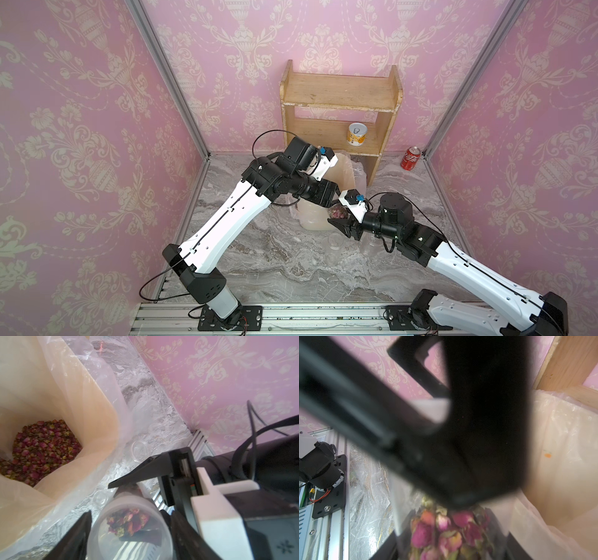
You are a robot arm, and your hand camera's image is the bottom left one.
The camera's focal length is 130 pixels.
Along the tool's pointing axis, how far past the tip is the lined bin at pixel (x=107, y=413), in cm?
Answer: Approx. 12.6 cm.
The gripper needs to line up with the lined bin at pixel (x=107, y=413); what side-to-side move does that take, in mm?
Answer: It's 37 mm left.
